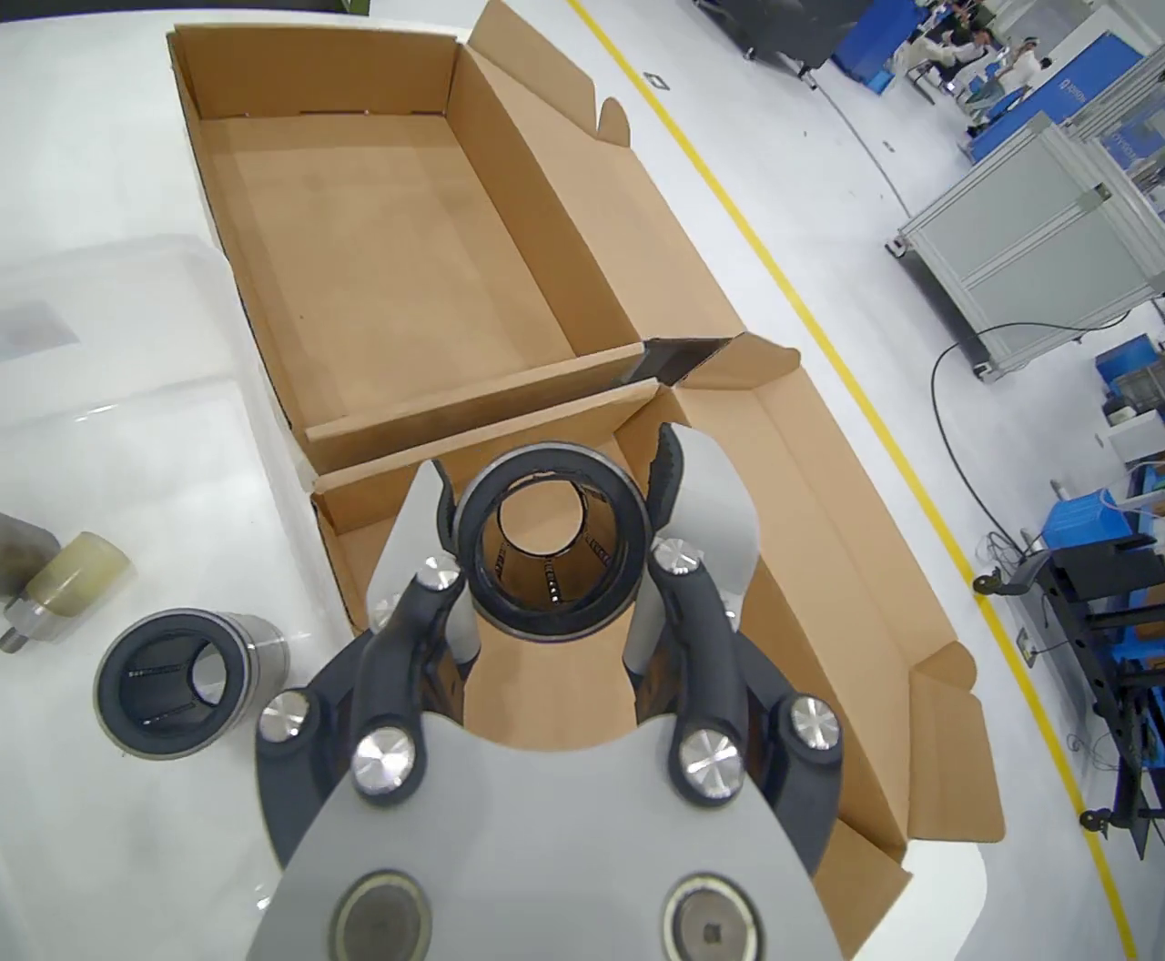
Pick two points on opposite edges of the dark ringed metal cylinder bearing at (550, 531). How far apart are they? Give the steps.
Real span ≈ 5.1 cm
Opposite edges: (520, 449), (589, 636)
Span in the image = √((589 - 520)² + (636 - 449)²) = 199 px
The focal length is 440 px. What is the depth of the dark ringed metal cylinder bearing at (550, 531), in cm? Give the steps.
Distance from the camera = focal length × real span / span in the image = 440 × 5.1 / 199 = 11.3 cm
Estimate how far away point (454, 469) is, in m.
0.244
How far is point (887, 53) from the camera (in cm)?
350.4
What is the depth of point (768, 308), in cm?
156.2
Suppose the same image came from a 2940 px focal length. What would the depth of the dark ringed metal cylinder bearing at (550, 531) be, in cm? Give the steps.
Distance from the camera = focal length × real span / span in the image = 2940 × 5.1 / 199 = 75.3 cm
